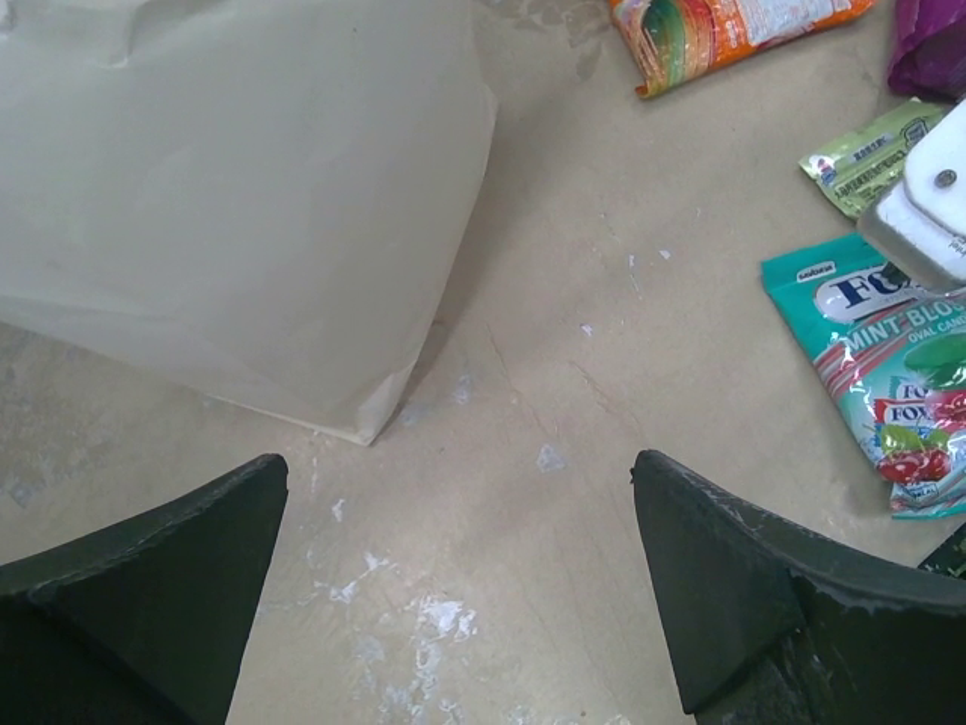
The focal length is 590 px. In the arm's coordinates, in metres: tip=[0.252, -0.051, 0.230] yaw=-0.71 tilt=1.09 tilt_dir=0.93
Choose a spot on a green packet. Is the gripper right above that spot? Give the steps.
Green packet: at (856, 165)
Where the gripper would land: (516, 497)
Error right in the picture ≈ 0.220 m
Error up in the picture ≈ 0.205 m
Picture right, in the arm's axes = (cos(yaw), sin(yaw)) = (cos(-0.71), sin(-0.71)) = (0.758, -0.652)
Picture up, in the arm's axes = (-sin(yaw), cos(yaw)) = (0.652, 0.758)
Move = error right · picture right + error up · picture up = 0.220 · (0.758, -0.652) + 0.205 · (0.652, 0.758) = (0.300, 0.012) m
New position = tip + move = (0.252, -0.051) + (0.300, 0.012) = (0.552, -0.039) m
Distance to move = √(0.300² + 0.012²) = 0.300 m
Lined up (within 0.02 m)? 0.300 ≥ 0.02, so no
